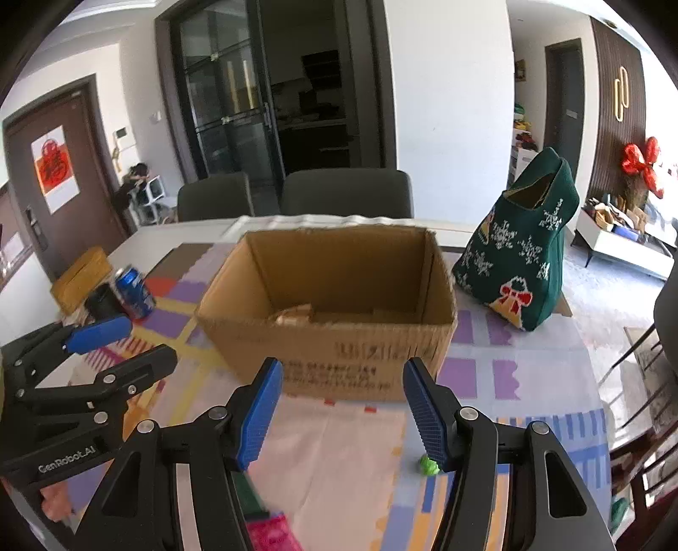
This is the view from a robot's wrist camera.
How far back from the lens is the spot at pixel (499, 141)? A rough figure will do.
From the viewpoint of this photo, the spot at pixel (499, 141) is 95 centimeters away.
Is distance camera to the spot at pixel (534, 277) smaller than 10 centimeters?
nope
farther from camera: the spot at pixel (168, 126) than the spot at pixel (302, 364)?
yep
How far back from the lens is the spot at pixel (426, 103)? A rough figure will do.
The spot at pixel (426, 103) is at a depth of 94 centimeters.
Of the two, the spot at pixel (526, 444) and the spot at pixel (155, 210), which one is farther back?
Checking the spot at pixel (526, 444) against the spot at pixel (155, 210), the farther from the camera turns out to be the spot at pixel (155, 210).
